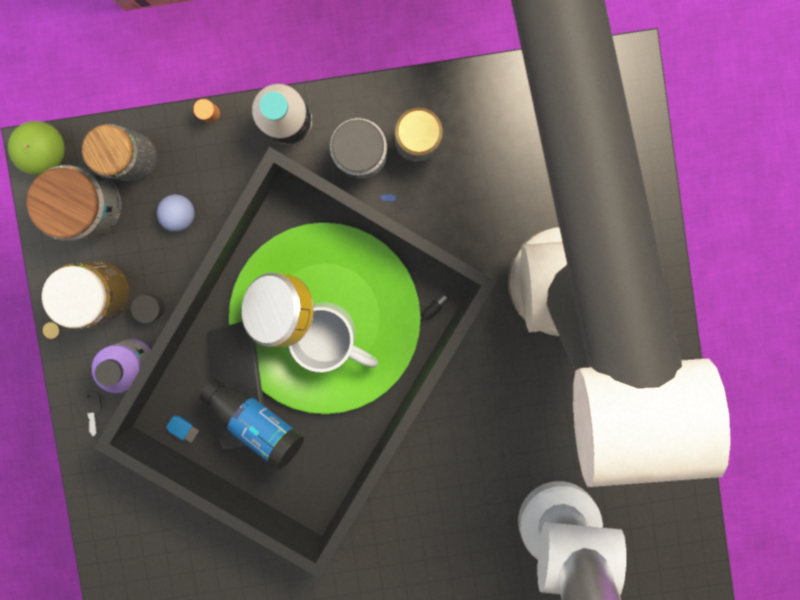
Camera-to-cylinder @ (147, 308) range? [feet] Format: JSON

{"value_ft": 4.5}

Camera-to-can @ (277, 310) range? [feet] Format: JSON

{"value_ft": 4.2}

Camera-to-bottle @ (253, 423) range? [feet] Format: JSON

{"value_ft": 4.2}

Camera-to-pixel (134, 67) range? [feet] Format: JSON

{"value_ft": 7.5}

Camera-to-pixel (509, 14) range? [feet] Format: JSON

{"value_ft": 7.5}

